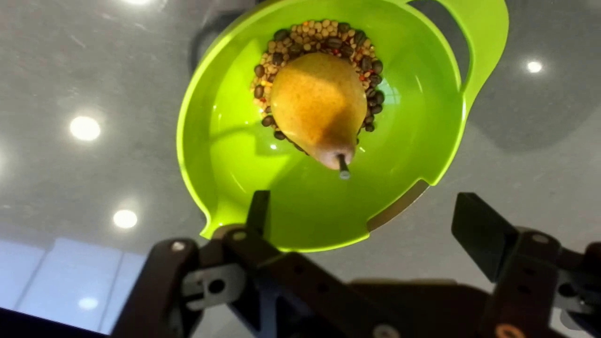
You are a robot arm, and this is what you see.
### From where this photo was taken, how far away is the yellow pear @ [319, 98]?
217 mm

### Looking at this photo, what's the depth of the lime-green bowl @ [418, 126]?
272 mm

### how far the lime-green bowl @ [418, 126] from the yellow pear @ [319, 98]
98 mm

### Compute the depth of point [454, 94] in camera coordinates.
226 mm

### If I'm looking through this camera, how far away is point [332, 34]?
245 mm

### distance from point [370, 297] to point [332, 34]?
202 mm

